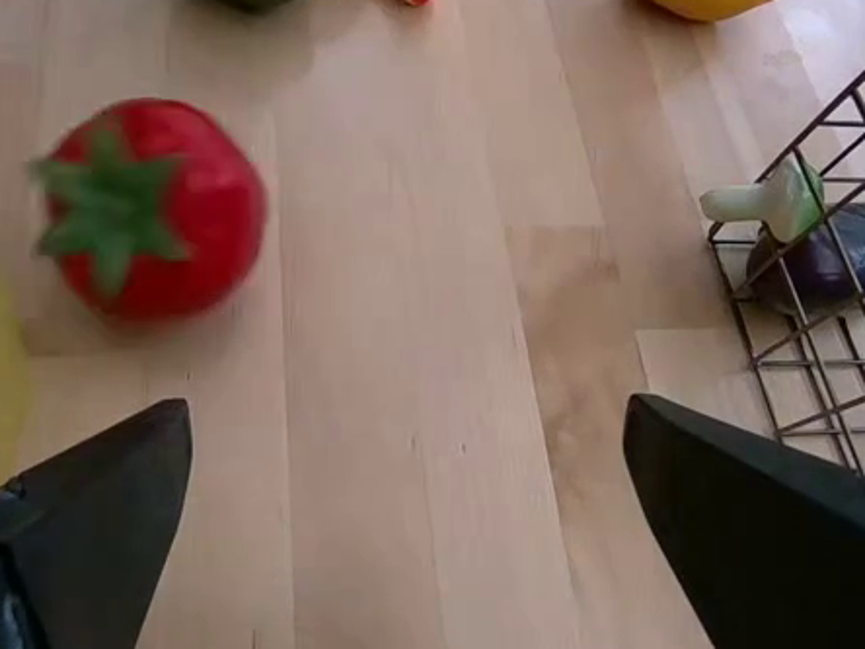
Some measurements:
the tomato at (156,197) depth value: 18.3cm.
the tomato at (156,197) breadth: 6.7cm.
